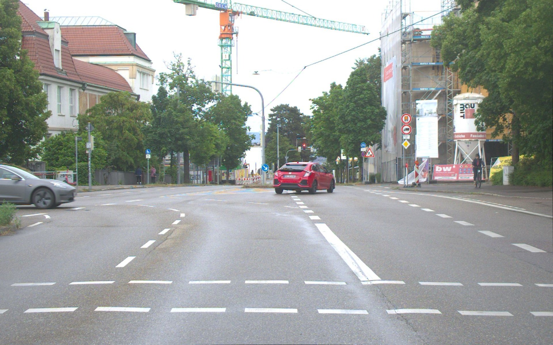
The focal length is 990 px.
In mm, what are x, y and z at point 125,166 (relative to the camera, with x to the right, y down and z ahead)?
(-11505, -218, 76030)

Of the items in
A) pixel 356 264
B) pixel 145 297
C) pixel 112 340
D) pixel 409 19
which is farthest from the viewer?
pixel 409 19

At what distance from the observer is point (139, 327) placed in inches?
345

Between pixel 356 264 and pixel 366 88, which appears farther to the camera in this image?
pixel 366 88

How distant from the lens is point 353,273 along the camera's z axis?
42.2 feet

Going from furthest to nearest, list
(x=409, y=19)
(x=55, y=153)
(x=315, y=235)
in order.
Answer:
(x=409, y=19), (x=55, y=153), (x=315, y=235)

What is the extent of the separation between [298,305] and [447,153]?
69.6m

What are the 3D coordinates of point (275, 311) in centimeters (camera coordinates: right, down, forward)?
(1, 141, 980)

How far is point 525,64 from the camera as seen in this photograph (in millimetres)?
40011

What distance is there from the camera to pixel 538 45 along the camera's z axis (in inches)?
1585

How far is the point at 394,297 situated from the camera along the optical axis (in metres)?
10.7

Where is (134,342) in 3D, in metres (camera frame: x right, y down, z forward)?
(-1.14, 1.40, 7.97)

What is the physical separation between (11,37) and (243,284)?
2091 inches

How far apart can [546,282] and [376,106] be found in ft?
216

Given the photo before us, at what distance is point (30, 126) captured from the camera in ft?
208

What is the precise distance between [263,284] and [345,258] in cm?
333

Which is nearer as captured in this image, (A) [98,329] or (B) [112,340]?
(B) [112,340]

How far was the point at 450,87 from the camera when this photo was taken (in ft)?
254

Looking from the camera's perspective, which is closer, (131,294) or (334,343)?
(334,343)

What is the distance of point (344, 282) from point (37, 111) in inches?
2066

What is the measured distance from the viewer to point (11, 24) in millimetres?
61642

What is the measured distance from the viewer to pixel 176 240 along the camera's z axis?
18057 mm

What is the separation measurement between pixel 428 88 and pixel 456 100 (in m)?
2.58
